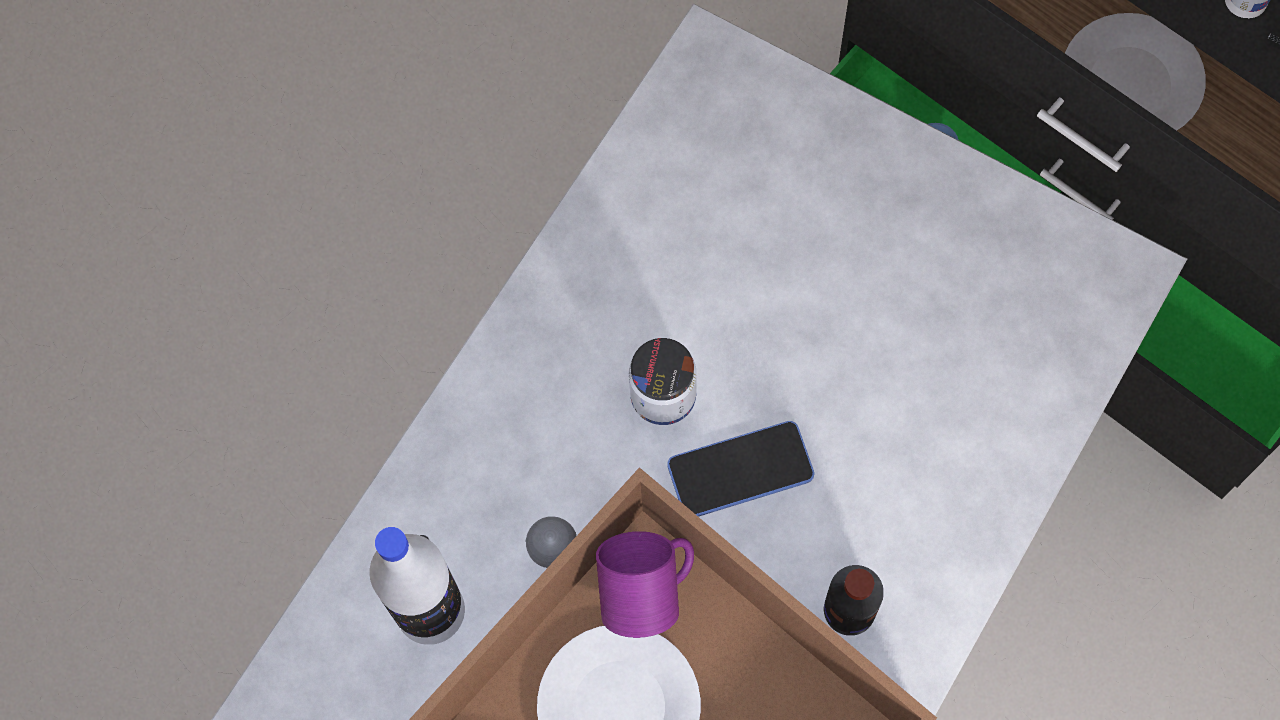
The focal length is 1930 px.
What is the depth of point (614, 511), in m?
2.024
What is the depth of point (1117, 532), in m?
2.915
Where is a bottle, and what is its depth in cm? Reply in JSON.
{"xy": [416, 586], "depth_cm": 190.2}
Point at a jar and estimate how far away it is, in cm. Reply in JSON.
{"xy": [662, 381], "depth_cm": 209.0}
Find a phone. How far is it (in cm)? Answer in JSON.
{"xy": [741, 468], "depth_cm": 214.8}
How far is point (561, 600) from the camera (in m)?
2.107
